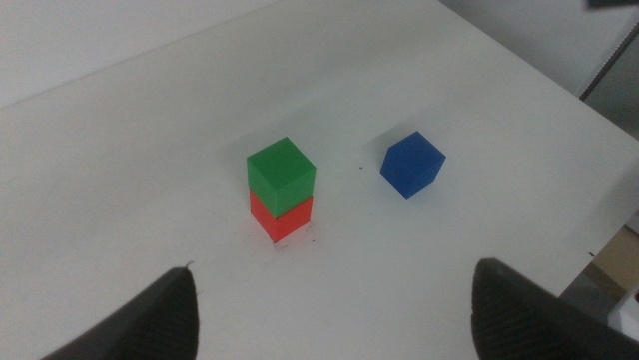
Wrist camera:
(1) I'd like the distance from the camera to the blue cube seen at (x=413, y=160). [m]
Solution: Estimated at 0.535 metres.
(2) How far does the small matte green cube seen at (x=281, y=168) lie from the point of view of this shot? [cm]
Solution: Depth: 44.7 centimetres.
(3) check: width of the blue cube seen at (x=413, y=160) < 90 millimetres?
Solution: yes
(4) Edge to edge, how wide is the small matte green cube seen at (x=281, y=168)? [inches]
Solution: Maybe 2.6 inches.
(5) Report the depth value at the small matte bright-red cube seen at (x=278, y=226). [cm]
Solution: It's roughly 48.6 centimetres from the lens.
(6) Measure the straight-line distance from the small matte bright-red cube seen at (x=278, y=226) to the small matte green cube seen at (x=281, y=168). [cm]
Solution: They're about 7.3 centimetres apart.
